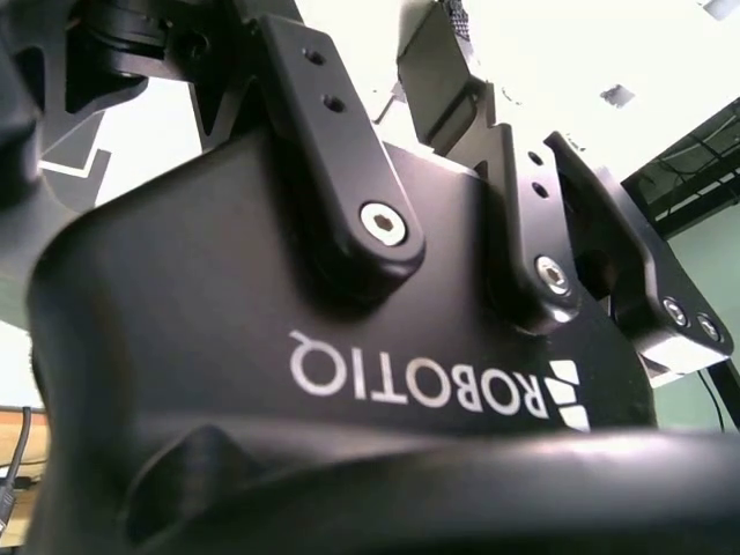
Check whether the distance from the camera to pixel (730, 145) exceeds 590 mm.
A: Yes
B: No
A: Yes
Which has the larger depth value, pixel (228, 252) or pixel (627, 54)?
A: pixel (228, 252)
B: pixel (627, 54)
B: pixel (627, 54)
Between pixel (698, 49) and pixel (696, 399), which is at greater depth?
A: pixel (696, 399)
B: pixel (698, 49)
A: pixel (696, 399)
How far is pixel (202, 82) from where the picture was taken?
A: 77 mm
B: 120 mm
B: 120 mm
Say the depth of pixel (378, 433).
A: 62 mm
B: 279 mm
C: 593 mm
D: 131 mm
A: 62 mm
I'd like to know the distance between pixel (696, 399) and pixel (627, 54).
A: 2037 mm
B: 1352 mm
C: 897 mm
B: 1352 mm
